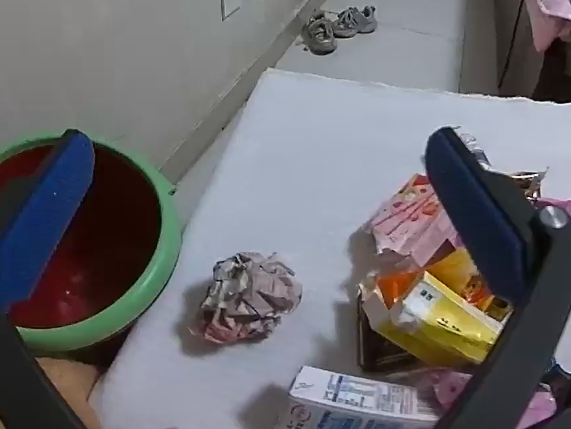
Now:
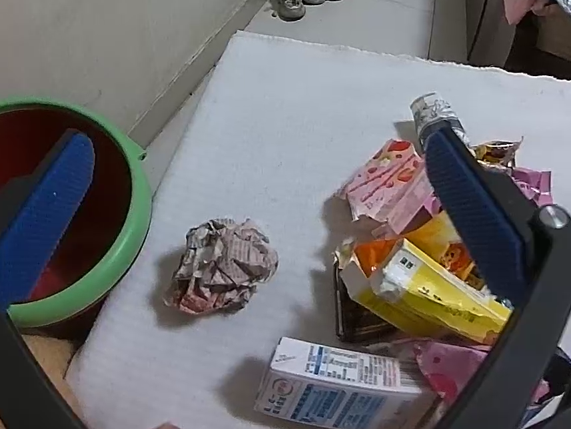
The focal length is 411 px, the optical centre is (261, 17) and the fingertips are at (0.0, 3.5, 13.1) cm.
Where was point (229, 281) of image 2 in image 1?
[253, 312]
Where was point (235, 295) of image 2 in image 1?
[259, 326]
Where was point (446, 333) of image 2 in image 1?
[463, 363]
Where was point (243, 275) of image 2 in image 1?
[267, 307]
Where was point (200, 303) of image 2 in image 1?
[224, 332]
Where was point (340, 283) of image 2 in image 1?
[363, 314]
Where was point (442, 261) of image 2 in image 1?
[463, 292]
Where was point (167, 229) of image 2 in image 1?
[195, 261]
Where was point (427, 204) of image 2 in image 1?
[451, 237]
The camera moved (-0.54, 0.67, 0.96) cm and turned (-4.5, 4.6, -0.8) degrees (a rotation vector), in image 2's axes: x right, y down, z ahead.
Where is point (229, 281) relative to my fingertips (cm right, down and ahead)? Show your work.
In image 1: (253, 312)
Lens distortion: too large to triangulate
Depth ≈ 23.9 cm
Right of the camera ≈ -2.2 cm
Down from the camera ≈ 18.0 cm
Offset = (right, down, depth) - fingertips = (-2.2, 18.0, 23.9) - (0.0, 3.5, 13.1) = (-2.2, 14.5, 10.8) cm
If I closed now, would that point be between the fingertips? no
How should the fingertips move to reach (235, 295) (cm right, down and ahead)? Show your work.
In image 1: (259, 326)
Lens distortion: too large to triangulate
Depth ≈ 24.4 cm
Right of the camera ≈ -1.9 cm
Down from the camera ≈ 19.8 cm
Offset = (right, down, depth) - fingertips = (-1.9, 19.8, 24.4) - (0.0, 3.5, 13.1) = (-1.9, 16.3, 11.3) cm
If I closed now, would that point be between the fingertips? no
